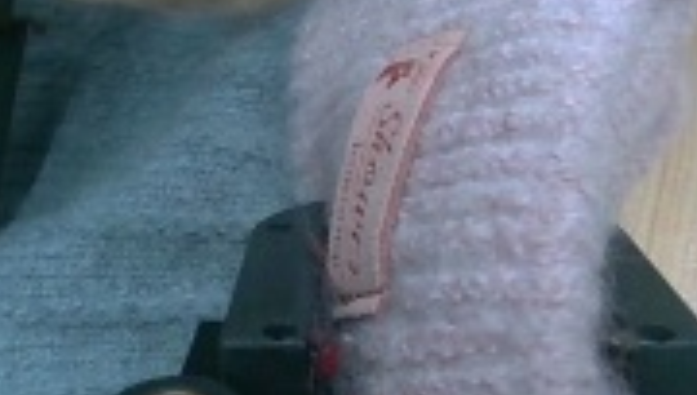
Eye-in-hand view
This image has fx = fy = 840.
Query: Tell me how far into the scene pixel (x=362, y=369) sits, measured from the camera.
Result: 8.1 cm
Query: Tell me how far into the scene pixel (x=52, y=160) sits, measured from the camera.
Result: 14.4 cm
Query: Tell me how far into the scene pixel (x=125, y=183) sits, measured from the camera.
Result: 12.6 cm
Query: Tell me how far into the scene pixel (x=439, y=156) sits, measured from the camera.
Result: 8.5 cm
